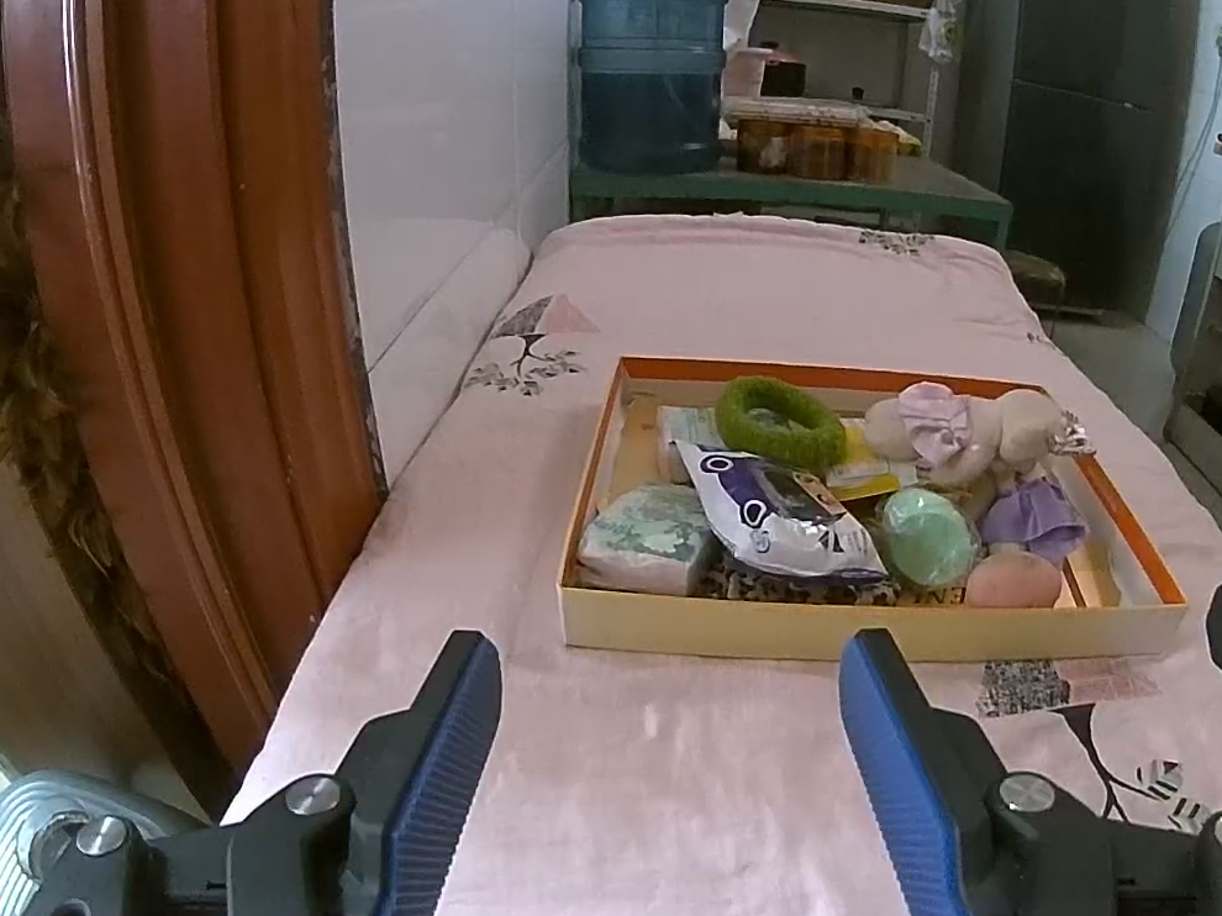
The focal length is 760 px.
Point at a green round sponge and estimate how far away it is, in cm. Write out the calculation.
Position in the image: (927, 533)
Edges: (894, 571), (957, 508)
Span in pixels = sqrt((957 - 894)**2 + (571 - 508)**2) = 89 px
Physical span ~ 4.2 cm
Depth = focal length * physical span / span in pixels = 760 * 4.2 / 89 = 35.9 cm
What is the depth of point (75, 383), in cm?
28.9
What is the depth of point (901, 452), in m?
0.375
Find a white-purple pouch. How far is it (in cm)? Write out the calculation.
Position in the image: (770, 514)
Edges: (693, 490), (882, 563)
Span in pixels = sqrt((882 - 693)**2 + (563 - 490)**2) = 203 px
Physical span ~ 9.2 cm
Depth = focal length * physical span / span in pixels = 760 * 9.2 / 203 = 34.4 cm
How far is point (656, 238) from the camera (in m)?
0.840
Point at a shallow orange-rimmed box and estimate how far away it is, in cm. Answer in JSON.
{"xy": [767, 624], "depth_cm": 30.6}
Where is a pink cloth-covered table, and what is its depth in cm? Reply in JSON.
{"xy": [684, 882], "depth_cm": 22.5}
